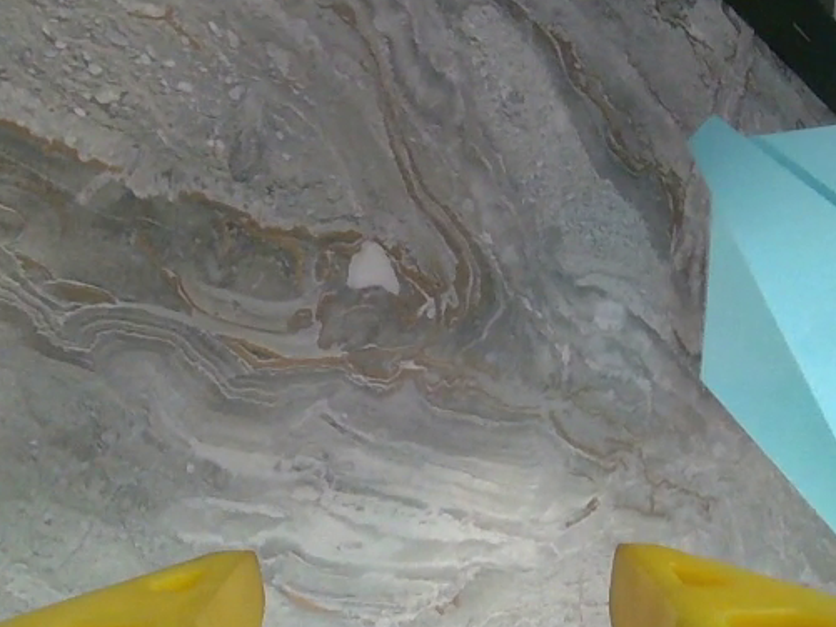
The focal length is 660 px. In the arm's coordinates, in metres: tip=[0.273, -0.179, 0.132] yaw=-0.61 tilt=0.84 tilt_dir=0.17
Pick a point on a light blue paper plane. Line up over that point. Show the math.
Light blue paper plane: pixel (821, 359)
Where the gripper would land: (174, 493)
Offset right in the image ≈ 0.209 m
Offset up in the image ≈ 0.041 m
Image right, in the arm's axes = (cos(yaw), sin(yaw)) = (cos(-0.61), sin(-0.61)) = (0.820, -0.573)
Image up, in the arm's axes = (-sin(yaw), cos(yaw)) = (0.573, 0.820)
Move = offset right × image right + offset up × image up = 0.209 × (0.820, -0.573) + 0.041 × (0.573, 0.820) = (0.195, -0.086) m
Goal = tip + move = (0.273, -0.179) + (0.195, -0.086) = (0.468, -0.265) m
Distance to move = √(0.195² + (-0.086)²) = 0.213 m
Lined up to begin with (within 0.02 m)? 0.213 ≥ 0.02, so no
